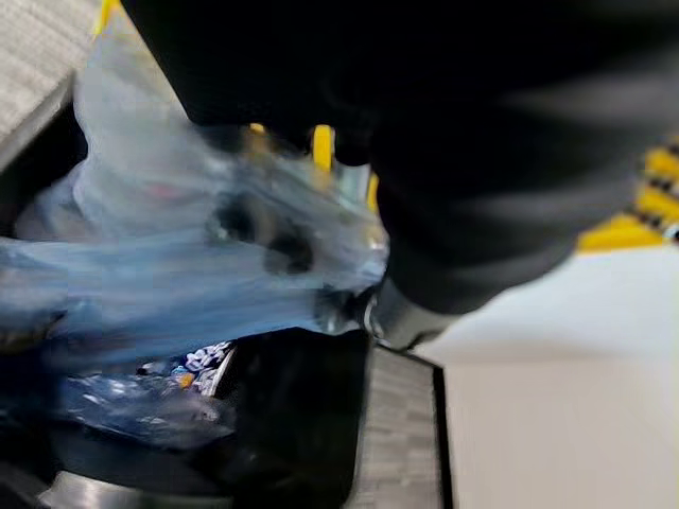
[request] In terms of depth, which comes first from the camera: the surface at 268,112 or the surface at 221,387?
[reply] the surface at 268,112
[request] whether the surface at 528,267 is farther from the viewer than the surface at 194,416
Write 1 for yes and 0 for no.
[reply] 0
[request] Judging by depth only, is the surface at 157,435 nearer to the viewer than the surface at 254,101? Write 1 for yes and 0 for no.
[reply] 0
